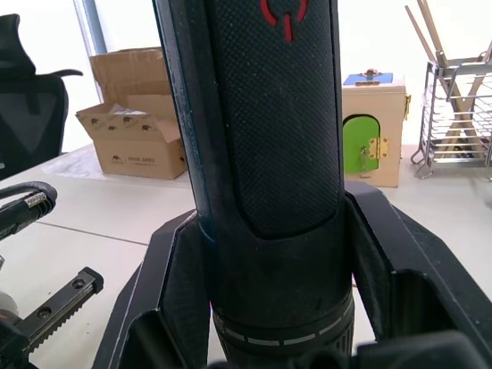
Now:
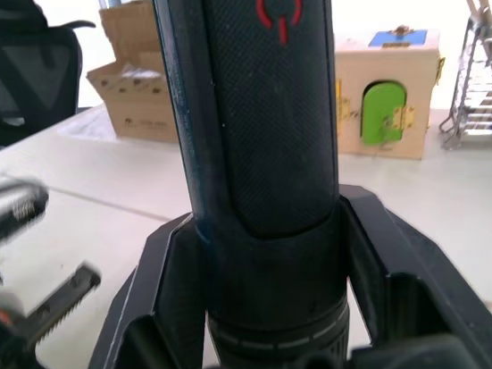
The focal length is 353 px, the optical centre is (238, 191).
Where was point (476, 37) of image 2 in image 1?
[435, 77]
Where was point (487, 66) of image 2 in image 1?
[448, 102]
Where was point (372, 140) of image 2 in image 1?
[352, 169]
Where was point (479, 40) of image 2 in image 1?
[439, 81]
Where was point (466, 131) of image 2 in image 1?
[435, 160]
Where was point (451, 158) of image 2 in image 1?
[424, 185]
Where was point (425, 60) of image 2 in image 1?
[394, 95]
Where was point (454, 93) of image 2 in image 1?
[422, 127]
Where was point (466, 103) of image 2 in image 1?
[433, 134]
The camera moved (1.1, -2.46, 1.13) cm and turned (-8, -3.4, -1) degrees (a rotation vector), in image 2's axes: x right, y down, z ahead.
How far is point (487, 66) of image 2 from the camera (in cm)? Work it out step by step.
Match in image 1: (448, 102)
Lens distortion: small
With the camera's turn undone = (448, 102) rotated by (8, 3.4, 1) degrees = (491, 47)
Parallax in y = 47 − 66 = -19 px
Pixels from centre = 47 − 191 = -144 px
Depth = (focal length × move down − pixels from centre × move ahead) ÷ parallax = (353 × (-2.46) − (-144) × 1.13) ÷ (-19) = (-868.38 − (-162.72)) ÷ (-19) = -705.66 ÷ (-19) = 37.1 cm
